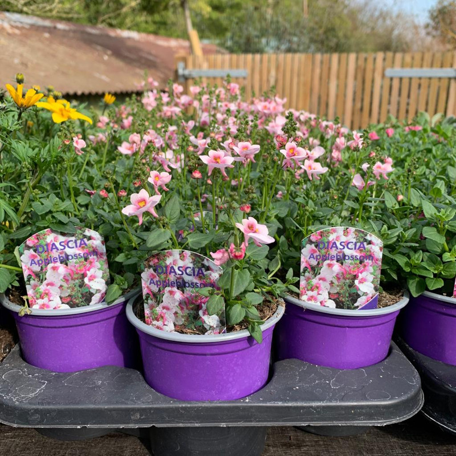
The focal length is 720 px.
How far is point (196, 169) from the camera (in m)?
0.61
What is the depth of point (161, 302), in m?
0.62
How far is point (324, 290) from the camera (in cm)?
65.1
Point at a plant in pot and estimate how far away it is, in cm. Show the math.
Location: (342, 221)
Opposite edges: (332, 123), (337, 366)
Size in pixels = √((337 − 332)² + (366 − 123)²) = 243 px
Actual size ≈ 22.8 cm
Distance = focal length × actual size / size in pixels = 720 × 22.8 / 243 = 67.6 cm
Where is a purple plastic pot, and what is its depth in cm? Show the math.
Location: (204, 361)
Opposite edges: (142, 357), (268, 364)
Size in pixels = √((268 − 142)² + (364 − 357)²) = 126 px
Actual size ≈ 10.8 cm
Distance = focal length × actual size / size in pixels = 720 × 10.8 / 126 = 61.7 cm
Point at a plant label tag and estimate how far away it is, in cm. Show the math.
Location: (64, 268)
Opposite edges: (22, 269), (108, 267)
Size in pixels = √((108 − 22)² + (269 − 267)²) = 86 px
Actual size ≈ 7.7 cm
Distance = focal length × actual size / size in pixels = 720 × 7.7 / 86 = 64.5 cm
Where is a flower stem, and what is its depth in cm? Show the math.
Location: (123, 217)
Opposite edges: (110, 182), (137, 249)
Size in pixels = √((137 − 110)² + (249 − 182)²) = 72 px
Actual size ≈ 6.3 cm
Distance = focal length × actual size / size in pixels = 720 × 6.3 / 72 = 63.0 cm
